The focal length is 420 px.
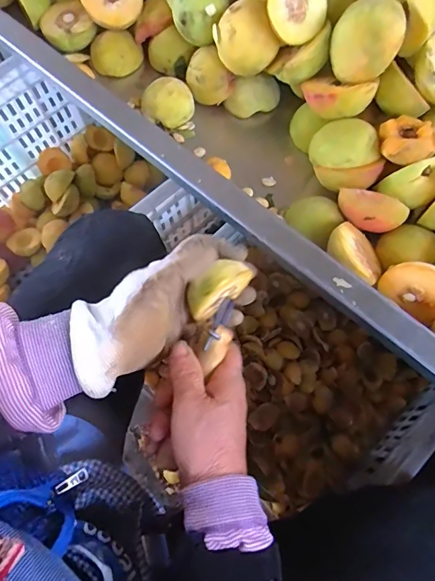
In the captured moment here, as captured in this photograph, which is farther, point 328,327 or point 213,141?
point 328,327

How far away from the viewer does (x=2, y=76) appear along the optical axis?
66.5 centimetres

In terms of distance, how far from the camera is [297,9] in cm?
36.5

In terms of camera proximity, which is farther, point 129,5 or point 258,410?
point 258,410

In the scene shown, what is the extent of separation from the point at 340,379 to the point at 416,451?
5.36 inches

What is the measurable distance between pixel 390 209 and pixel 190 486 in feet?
0.88

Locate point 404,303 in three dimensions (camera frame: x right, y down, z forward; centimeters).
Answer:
(16.0, 1.1, 35.9)

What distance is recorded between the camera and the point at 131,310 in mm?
288

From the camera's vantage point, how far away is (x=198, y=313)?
0.33m

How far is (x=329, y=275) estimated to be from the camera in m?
0.34

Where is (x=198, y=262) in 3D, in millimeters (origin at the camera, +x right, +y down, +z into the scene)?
(-14, -20, 300)

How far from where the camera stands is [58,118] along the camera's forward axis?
79.7cm

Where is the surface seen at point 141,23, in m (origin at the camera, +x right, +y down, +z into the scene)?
(-0.082, -0.288, 0.453)

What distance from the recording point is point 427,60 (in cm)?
35.6

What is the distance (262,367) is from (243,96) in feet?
1.10

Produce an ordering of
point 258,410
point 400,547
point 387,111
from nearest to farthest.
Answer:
point 400,547 → point 387,111 → point 258,410

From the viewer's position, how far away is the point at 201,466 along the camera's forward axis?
27.0cm

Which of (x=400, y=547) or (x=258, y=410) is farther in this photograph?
(x=258, y=410)

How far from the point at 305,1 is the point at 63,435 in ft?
1.37

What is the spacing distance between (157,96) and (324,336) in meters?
0.38

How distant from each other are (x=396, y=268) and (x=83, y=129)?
0.72 meters

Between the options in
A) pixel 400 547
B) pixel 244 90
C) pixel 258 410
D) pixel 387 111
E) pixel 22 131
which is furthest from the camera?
pixel 22 131

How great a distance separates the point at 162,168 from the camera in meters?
0.38
